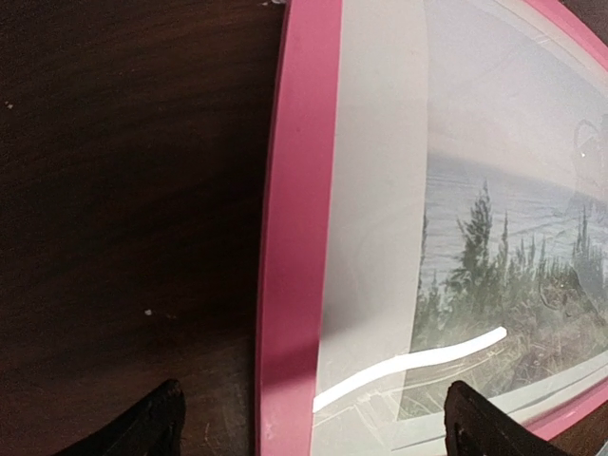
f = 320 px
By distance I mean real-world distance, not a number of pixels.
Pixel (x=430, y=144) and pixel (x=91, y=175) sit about 0.14 m from each other.
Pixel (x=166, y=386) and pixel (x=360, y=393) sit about 0.08 m from each other.
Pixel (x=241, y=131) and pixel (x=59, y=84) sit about 0.09 m from each other.
